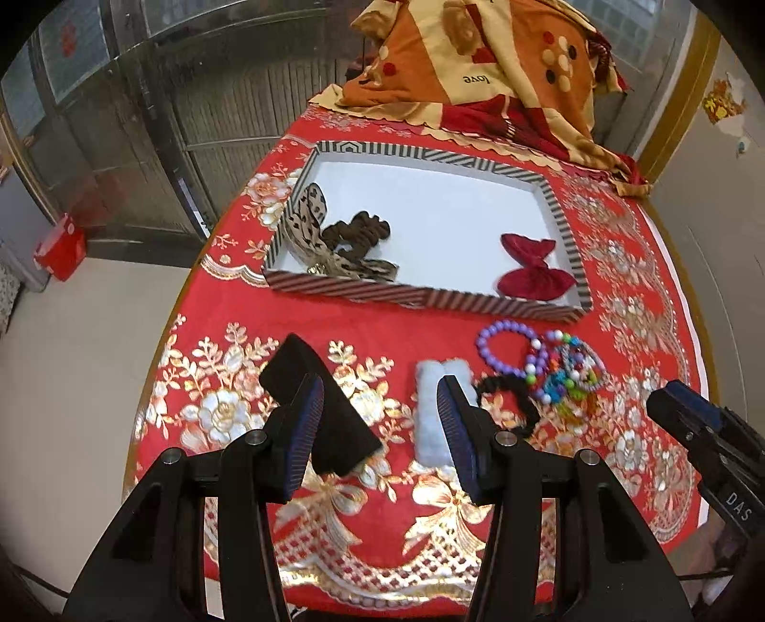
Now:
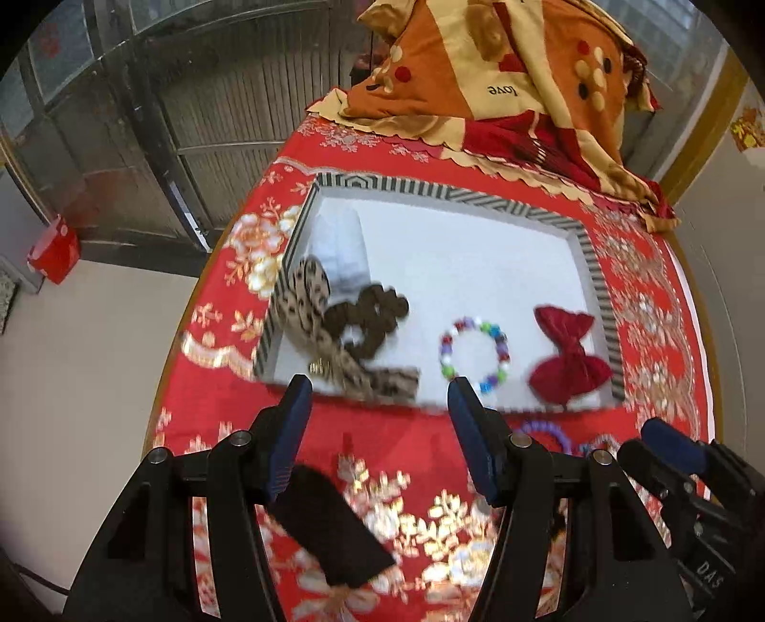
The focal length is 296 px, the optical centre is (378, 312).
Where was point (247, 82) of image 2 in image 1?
[253, 82]
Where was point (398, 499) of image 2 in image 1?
[383, 382]
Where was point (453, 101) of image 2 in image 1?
[432, 89]
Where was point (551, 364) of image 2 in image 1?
[517, 275]
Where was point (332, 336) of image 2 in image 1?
[327, 245]
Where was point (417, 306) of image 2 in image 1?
[399, 236]
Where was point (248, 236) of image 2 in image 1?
[261, 188]
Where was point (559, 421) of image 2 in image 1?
[532, 326]
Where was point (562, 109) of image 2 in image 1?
[529, 91]
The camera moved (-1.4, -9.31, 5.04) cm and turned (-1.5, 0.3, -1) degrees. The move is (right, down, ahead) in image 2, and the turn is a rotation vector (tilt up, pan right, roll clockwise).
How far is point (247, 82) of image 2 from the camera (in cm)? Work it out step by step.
In image 1: (253, 82)
Lens distortion: too large to triangulate
Estimated depth ≈ 55.4 cm
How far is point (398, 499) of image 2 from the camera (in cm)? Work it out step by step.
In image 1: (383, 382)
Lens distortion: too large to triangulate
Estimated depth ≈ 19.6 cm
